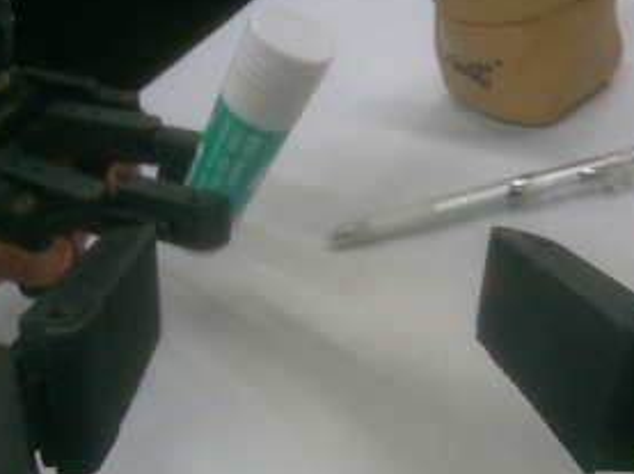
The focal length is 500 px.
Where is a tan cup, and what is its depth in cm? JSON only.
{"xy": [529, 37], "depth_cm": 21.3}
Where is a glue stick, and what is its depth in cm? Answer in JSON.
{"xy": [287, 49], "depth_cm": 13.0}
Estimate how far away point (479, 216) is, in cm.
22.2
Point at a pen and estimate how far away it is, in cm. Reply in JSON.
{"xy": [616, 170], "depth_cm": 20.1}
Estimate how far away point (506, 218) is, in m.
0.214
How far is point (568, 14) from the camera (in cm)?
20.6
